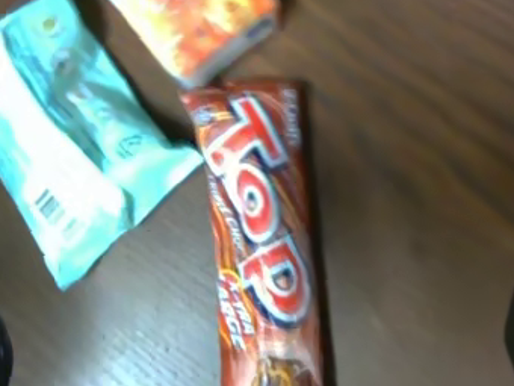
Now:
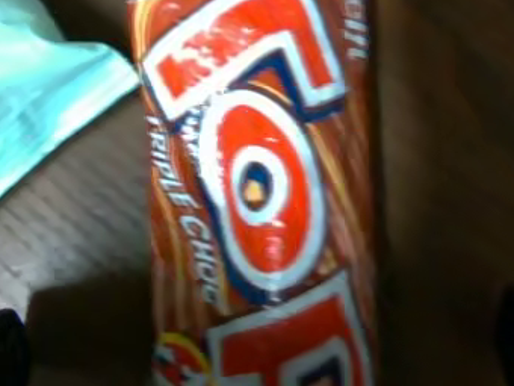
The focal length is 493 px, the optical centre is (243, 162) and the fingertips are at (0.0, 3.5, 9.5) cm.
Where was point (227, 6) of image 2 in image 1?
[235, 130]
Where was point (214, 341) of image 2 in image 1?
[241, 268]
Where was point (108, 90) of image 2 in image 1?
[190, 166]
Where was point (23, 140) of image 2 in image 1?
[156, 190]
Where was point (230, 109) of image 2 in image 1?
[240, 171]
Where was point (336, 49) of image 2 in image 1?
[281, 142]
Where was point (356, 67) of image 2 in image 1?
[293, 148]
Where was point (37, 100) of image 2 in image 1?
[162, 174]
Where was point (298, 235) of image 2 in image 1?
[268, 219]
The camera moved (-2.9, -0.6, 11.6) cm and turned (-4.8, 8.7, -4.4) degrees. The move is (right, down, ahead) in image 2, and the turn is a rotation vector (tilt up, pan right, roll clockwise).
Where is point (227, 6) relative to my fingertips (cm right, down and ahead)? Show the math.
In image 1: (235, 130)
Lens distortion: small
Corrected for the turn = (235, 130) rotated by (4.8, -8.7, 4.4) degrees = (163, 84)
Parallax in y = 84 - 6 = 78 px
Pixels from centre = 84 - 162 = -78 px
Depth = (focal length * move down - pixels from centre * move ahead) / parallax = (493 * (-0.6) - (-78) * 11.6) / 78 = (-295.8 - (-904.8)) / 78 = 609 / 78 = 7.8 cm
Right of the camera = (x - centre x) * depth / focal length = (227 - 243) * 7.8 / 493 = -0.3 cm
Down from the camera = (y - centre y) * depth / focal length = (6 - 162) * 7.8 / 493 = -2.5 cm
Offset = (right, down, depth) - fingertips = (-0.3, -2.5, 7.8) - (0.0, 3.5, 9.5) = (-0.3, -6.0, -1.7) cm
Between the fingers? no
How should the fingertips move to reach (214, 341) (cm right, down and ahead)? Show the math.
In image 1: (241, 268)
Lens distortion: small
Corrected for the turn = (241, 268) rotated by (4.8, -8.7, 4.4) degrees = (160, 223)
Parallax in y = 223 - 341 = -118 px
Pixels from centre = 223 - 162 = 61 px
Depth = (focal length * move down - pixels from centre * move ahead) / parallax = (493 * (-0.6) - 61 * 11.6) / (-118) = (-295.8 - 707.6) / (-118) = -1003.4 / (-118) = 8.5 cm
Right of the camera = (x - centre x) * depth / focal length = (214 - 243) * 8.5 / 493 = -0.5 cm
Down from the camera = (y - centre y) * depth / focal length = (341 - 162) * 8.5 / 493 = 3.1 cm
Offset = (right, down, depth) - fingertips = (-0.5, 3.1, 8.5) - (0.0, 3.5, 9.5) = (-0.5, -0.4, -1.0) cm
Between the fingers? yes
